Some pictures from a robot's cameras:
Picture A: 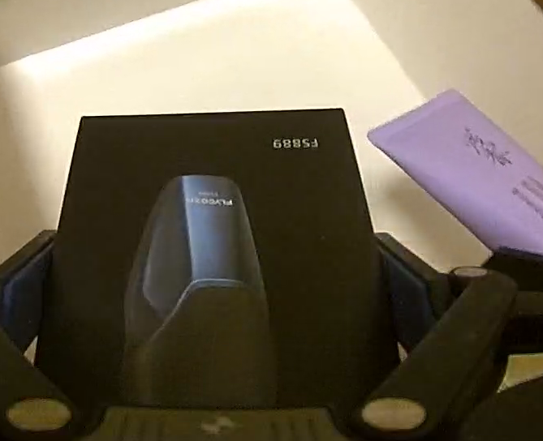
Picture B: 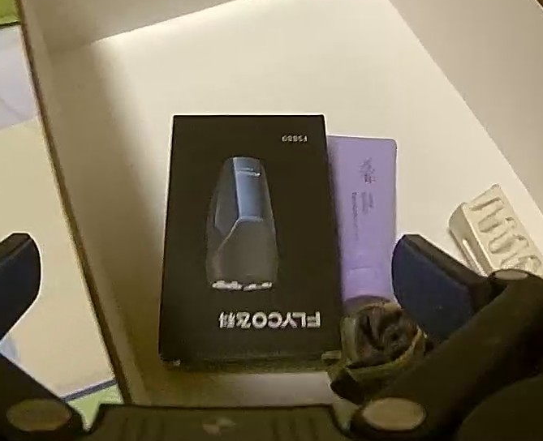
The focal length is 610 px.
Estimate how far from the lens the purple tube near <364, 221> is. ~308 mm
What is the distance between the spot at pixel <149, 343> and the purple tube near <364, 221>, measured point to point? ~124 mm
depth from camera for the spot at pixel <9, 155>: ~341 mm
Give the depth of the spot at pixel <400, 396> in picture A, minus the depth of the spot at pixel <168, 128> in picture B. -283 mm
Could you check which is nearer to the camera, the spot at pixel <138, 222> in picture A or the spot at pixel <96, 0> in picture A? the spot at pixel <138, 222> in picture A
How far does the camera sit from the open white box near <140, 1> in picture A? ~307 mm
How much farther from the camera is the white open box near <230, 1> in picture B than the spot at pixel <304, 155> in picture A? 242 mm
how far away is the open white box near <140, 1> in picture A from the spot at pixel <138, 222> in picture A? ~207 mm
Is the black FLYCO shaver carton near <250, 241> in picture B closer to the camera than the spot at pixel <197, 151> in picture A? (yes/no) no
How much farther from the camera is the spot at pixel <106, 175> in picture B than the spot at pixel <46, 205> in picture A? 60 mm
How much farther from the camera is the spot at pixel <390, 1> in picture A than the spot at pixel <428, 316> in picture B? 185 mm
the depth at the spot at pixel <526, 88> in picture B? ~310 mm
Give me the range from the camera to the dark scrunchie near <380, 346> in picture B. ~258 mm
